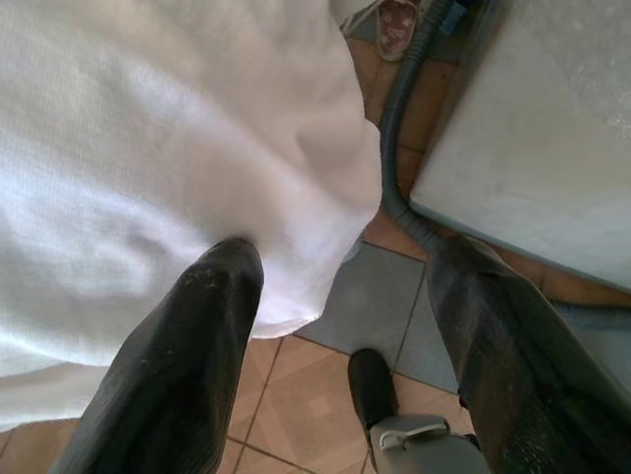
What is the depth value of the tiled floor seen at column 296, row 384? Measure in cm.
67.1 cm

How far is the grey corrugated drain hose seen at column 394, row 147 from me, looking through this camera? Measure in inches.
28.7 in

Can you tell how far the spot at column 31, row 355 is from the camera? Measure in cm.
10.1 cm

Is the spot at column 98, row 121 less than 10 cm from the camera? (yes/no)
yes

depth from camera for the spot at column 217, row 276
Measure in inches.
2.9 in

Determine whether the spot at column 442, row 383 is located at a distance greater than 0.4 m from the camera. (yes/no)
yes

